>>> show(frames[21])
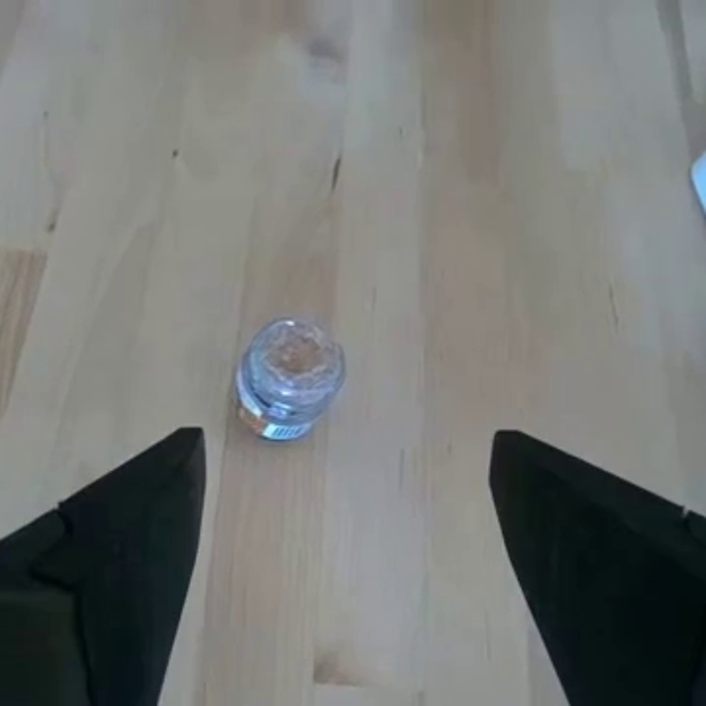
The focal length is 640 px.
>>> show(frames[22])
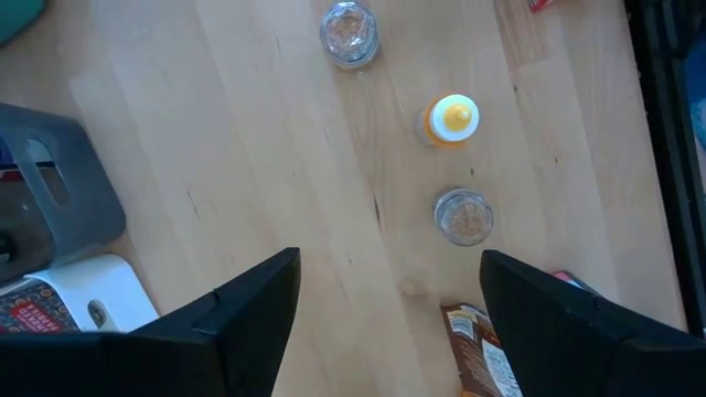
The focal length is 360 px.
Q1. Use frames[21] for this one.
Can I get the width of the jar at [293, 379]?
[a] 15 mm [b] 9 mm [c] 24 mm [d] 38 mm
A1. d

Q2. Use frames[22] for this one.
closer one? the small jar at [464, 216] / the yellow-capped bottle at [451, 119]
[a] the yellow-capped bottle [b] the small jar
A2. a

